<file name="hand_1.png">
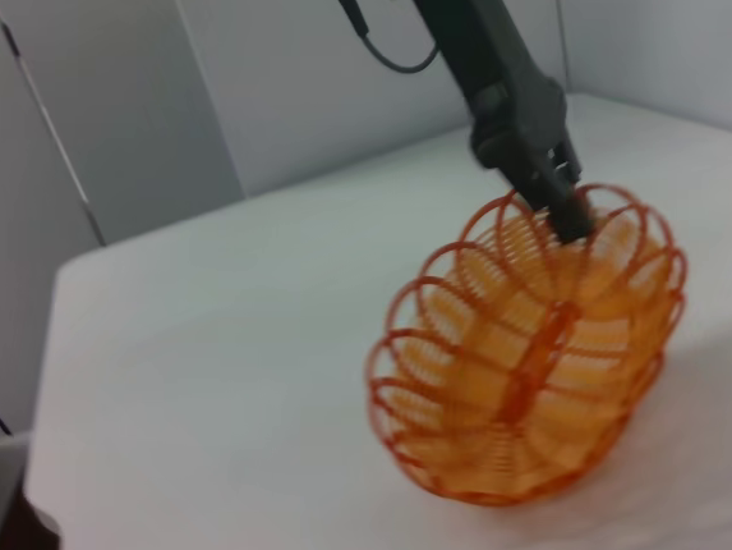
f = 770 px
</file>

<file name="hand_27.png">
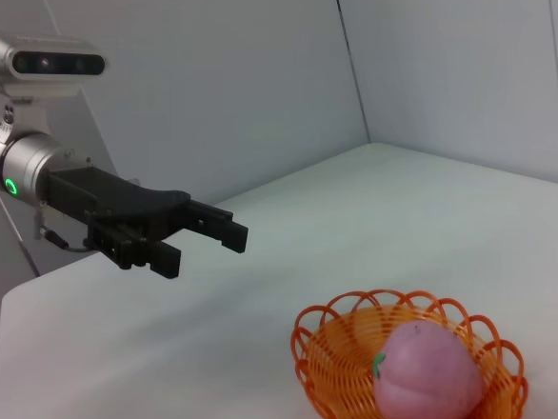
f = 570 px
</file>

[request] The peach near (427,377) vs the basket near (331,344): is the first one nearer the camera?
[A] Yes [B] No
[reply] A
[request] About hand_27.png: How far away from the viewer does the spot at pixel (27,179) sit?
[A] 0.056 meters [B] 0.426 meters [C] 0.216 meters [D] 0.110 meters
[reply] B
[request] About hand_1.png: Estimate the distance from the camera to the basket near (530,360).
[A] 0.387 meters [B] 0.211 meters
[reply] A
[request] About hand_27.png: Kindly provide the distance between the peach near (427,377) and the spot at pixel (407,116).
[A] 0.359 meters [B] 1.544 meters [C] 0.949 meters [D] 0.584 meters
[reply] D
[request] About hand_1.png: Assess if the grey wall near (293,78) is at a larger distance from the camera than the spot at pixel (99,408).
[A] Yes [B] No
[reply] A
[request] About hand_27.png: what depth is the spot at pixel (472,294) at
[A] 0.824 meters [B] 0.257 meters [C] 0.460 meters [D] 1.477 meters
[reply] C
